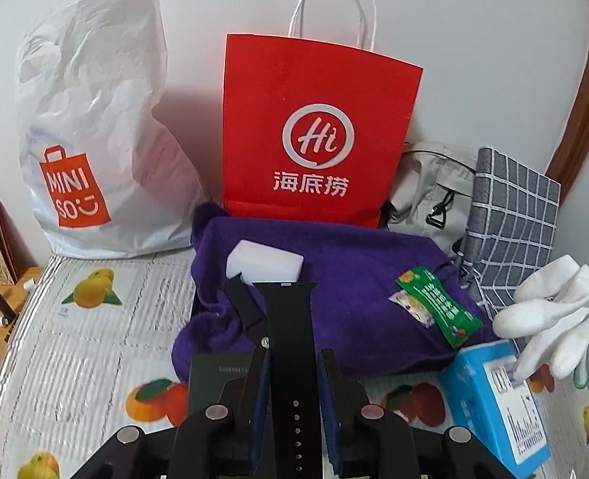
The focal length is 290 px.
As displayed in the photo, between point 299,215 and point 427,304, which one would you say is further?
point 299,215

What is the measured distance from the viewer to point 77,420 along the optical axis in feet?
0.581

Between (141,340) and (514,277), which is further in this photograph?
(514,277)

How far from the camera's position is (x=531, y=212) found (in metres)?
0.373

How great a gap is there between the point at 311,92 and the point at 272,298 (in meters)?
0.257

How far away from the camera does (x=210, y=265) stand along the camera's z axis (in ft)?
1.049

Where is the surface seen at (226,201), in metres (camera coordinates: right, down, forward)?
(-0.092, -0.053, 0.389)

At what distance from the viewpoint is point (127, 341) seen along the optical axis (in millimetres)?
256

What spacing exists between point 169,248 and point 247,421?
32.3 cm

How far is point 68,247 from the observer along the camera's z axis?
31.6 centimetres

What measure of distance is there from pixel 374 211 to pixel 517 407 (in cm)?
31.5

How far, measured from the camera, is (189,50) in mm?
333

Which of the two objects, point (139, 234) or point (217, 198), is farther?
point (217, 198)

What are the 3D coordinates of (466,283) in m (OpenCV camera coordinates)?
(0.250, 0.056, 0.366)

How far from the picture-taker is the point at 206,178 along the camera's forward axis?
410 millimetres

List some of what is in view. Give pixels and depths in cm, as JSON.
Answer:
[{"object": "white plastic bag", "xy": [94, 144], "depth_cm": 21.8}, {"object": "black watch strap", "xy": [293, 380], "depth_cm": 11.2}, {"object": "green packet", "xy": [439, 307], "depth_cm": 32.6}, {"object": "red paper bag", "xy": [316, 129], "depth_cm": 32.7}, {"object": "fruit-print tablecloth", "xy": [75, 352], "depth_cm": 23.1}, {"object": "white sponge", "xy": [264, 262], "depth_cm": 32.0}]

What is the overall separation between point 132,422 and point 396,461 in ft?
0.815

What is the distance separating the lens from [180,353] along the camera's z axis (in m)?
0.224
